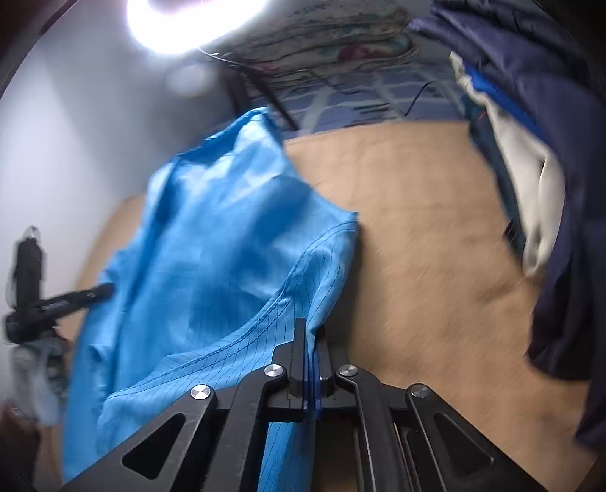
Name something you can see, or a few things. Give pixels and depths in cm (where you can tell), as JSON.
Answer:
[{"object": "garment", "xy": [212, 257]}, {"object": "blanket", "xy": [427, 234], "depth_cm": 14.7}]

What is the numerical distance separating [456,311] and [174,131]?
30.54 inches

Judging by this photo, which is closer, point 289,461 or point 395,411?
point 395,411

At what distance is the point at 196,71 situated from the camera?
576mm

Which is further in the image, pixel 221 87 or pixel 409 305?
pixel 221 87

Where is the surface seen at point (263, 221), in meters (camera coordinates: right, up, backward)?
(-0.025, 0.024, -0.158)

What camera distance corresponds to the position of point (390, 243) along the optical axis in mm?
153

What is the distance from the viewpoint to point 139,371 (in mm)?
149

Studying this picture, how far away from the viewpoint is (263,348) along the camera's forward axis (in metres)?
0.120

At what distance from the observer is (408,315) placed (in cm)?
12.1

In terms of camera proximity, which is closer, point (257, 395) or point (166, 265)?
point (257, 395)

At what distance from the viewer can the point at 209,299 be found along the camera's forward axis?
0.485 feet

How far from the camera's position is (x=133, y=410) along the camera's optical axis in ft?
0.344

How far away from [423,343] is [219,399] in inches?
4.01

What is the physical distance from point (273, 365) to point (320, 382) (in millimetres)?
18

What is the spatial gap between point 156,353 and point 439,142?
32.9 cm

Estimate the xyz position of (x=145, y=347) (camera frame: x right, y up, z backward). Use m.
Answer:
(-0.130, -0.075, -0.158)

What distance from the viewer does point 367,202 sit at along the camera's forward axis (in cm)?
18.1
